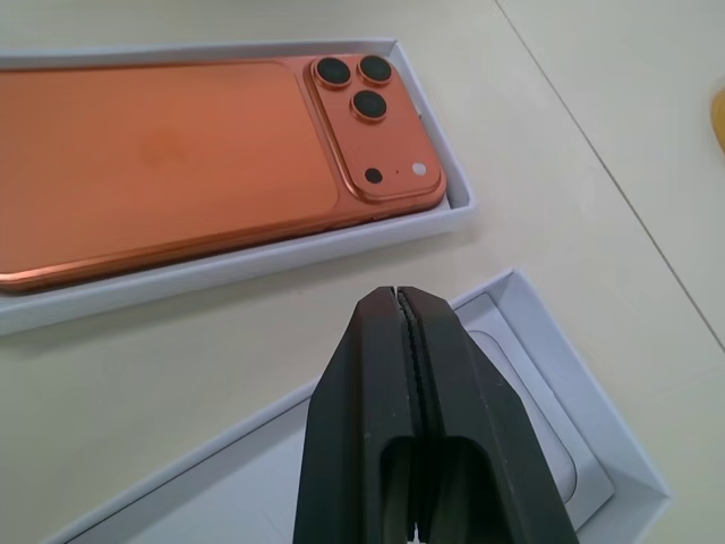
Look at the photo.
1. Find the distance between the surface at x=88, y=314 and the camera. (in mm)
About 149 mm.
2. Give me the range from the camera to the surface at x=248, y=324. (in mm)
163 mm or so.
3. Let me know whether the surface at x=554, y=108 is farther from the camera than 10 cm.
yep
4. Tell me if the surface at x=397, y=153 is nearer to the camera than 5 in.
nope
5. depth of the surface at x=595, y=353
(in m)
The camera is 0.199 m from the surface at x=595, y=353.
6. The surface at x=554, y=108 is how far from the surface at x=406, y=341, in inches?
About 9.8 in, straight-line.
